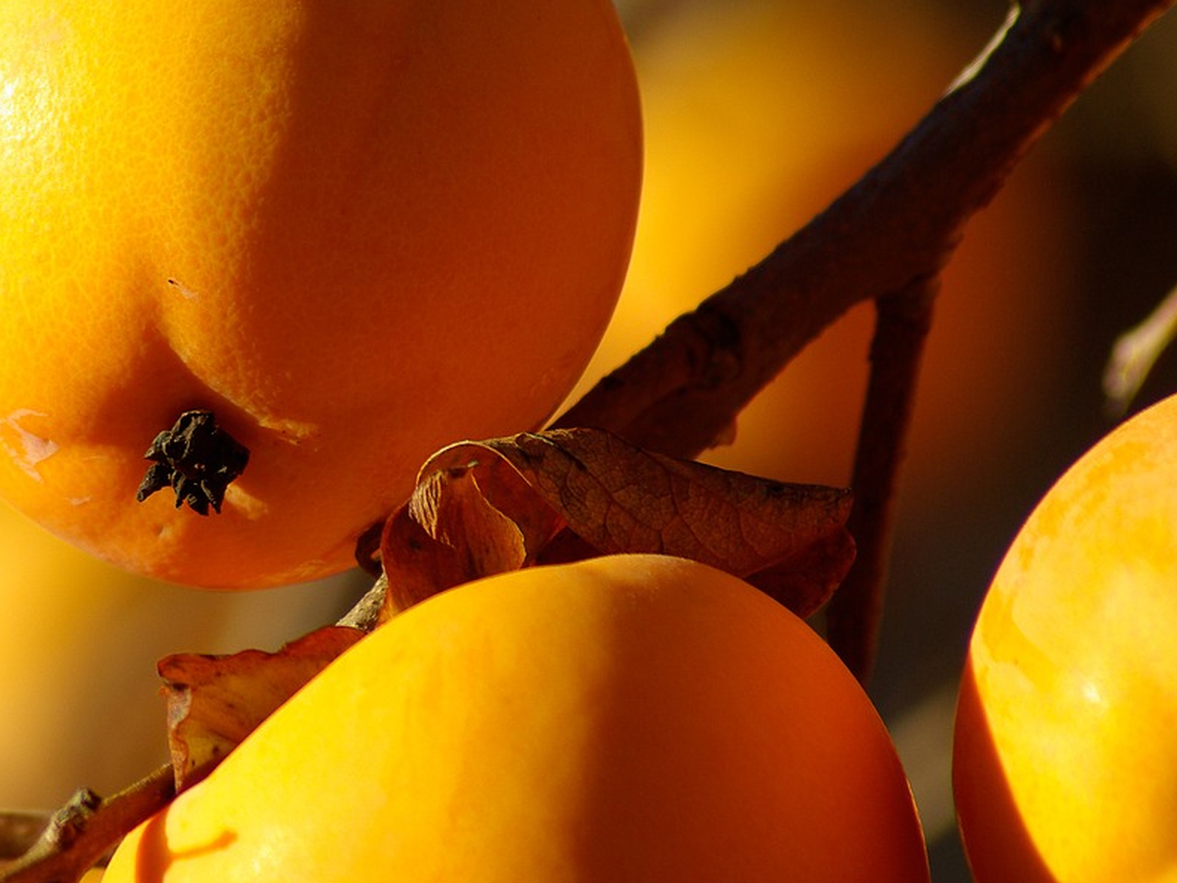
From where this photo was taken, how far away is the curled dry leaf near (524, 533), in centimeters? Around 25.3 centimeters.
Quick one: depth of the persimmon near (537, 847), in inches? Depth: 8.8 inches.
